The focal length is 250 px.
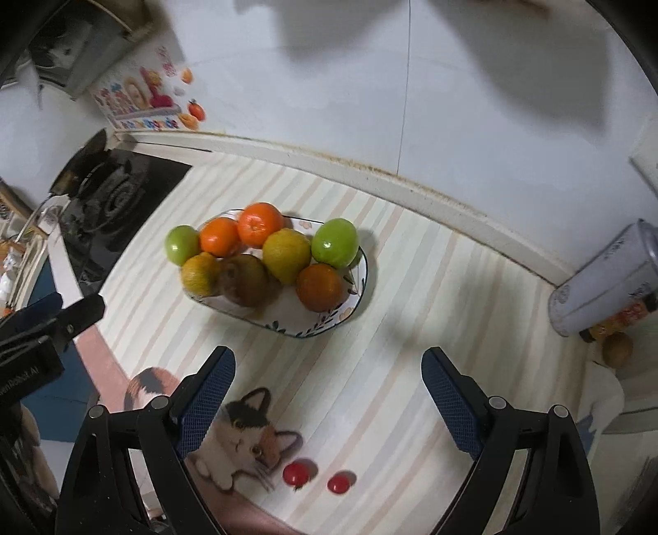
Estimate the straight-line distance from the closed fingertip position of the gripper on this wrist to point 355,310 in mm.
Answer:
159

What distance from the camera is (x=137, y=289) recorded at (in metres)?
0.365

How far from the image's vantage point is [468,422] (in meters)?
0.065

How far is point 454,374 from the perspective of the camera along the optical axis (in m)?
0.084

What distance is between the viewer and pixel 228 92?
33.0 cm

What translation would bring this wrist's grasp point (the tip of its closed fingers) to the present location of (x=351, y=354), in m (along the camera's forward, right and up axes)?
(0.163, 0.027, -0.052)

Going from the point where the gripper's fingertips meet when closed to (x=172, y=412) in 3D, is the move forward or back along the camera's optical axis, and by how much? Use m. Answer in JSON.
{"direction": "back", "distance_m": 0.066}

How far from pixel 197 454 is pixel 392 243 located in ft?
1.317

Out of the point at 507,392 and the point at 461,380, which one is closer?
the point at 461,380

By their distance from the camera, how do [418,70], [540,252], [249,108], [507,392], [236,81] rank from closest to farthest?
[418,70] → [507,392] → [540,252] → [236,81] → [249,108]

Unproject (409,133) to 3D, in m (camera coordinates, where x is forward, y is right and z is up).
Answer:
(0.267, 0.101, 0.180)

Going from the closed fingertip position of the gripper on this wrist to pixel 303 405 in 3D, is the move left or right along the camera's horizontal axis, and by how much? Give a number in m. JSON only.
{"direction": "left", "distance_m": 0.029}

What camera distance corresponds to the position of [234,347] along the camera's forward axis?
309 mm

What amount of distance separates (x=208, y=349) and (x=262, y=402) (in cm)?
10.5

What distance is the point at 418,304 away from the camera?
309 mm

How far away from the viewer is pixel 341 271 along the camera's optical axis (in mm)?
326

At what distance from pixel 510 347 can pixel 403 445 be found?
0.617 ft

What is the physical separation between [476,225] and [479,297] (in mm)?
103

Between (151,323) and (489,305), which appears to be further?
(151,323)

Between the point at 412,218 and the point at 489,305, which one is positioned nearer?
the point at 489,305

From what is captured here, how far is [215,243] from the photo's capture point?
320 mm

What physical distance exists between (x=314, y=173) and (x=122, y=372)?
48.1 centimetres

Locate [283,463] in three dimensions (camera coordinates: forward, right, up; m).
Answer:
(0.242, -0.052, -0.218)

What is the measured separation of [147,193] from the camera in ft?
1.542

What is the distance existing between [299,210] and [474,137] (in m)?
0.275

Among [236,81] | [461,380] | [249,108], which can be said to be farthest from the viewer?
[249,108]

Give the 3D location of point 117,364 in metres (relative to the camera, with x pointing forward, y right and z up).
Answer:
(0.309, -0.363, -0.146)
